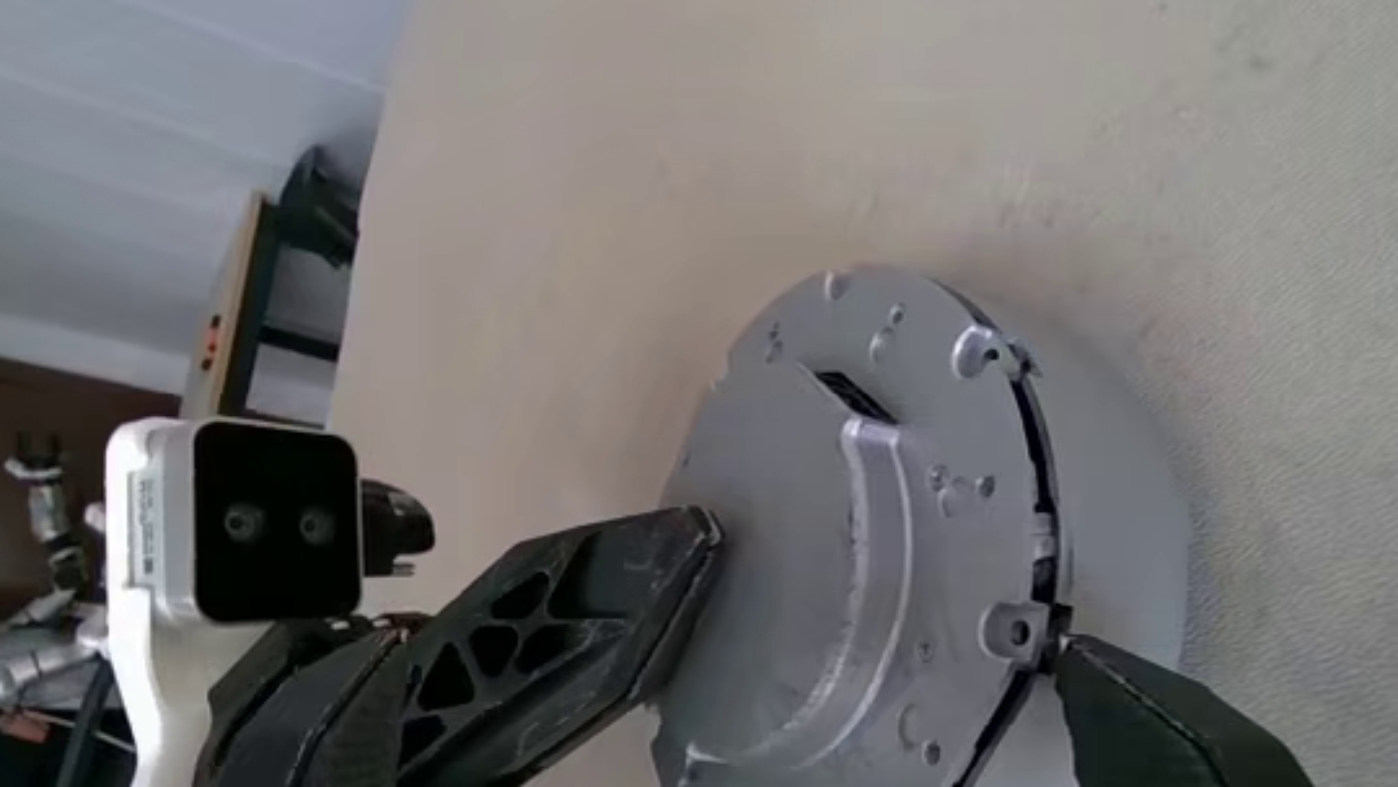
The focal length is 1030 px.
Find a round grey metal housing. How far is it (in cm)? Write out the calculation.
Location: (930, 480)
Endpoints: (719, 580), (1185, 599)
Apparent span = sqrt((1185 - 719)^2 + (599 - 580)^2) = 466 px
True span ≈ 6.1 cm
Distance = focal length * true span / apparent span = 1030 * 6.1 / 466 = 13.5 cm
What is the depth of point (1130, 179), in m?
0.147
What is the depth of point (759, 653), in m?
0.142
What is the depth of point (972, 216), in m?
0.175
